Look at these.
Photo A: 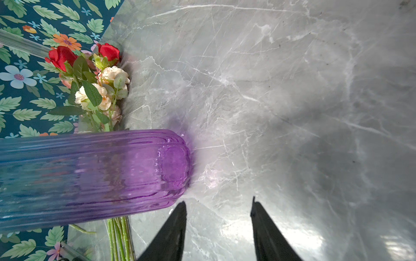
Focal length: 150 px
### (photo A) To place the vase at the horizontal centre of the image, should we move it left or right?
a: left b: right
b: right

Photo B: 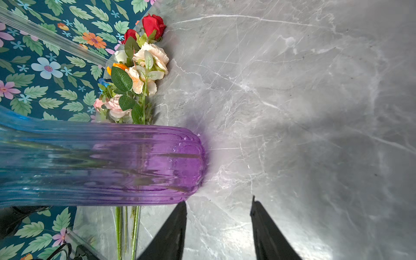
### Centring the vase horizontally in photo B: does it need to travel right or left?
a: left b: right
b: right

